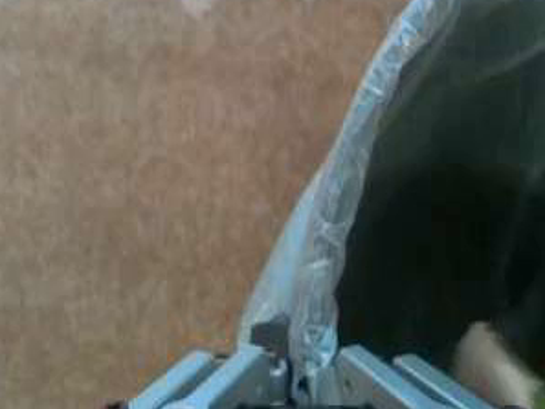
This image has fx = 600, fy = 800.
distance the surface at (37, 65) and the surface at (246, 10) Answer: 183 millimetres
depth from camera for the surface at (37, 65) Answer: 496 millimetres
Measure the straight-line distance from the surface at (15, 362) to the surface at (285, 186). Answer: 220 millimetres
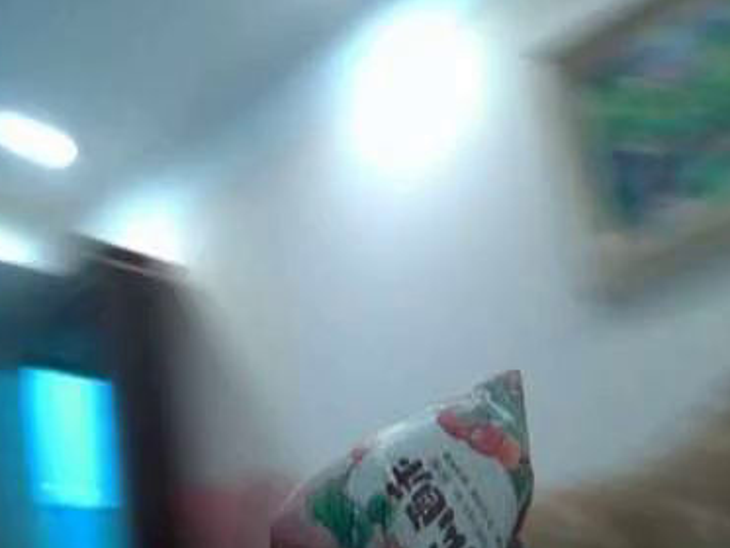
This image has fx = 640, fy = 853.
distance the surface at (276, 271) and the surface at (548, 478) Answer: 1286 millimetres
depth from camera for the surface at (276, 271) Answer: 2689 millimetres
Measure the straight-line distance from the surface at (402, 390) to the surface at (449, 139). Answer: 706 millimetres
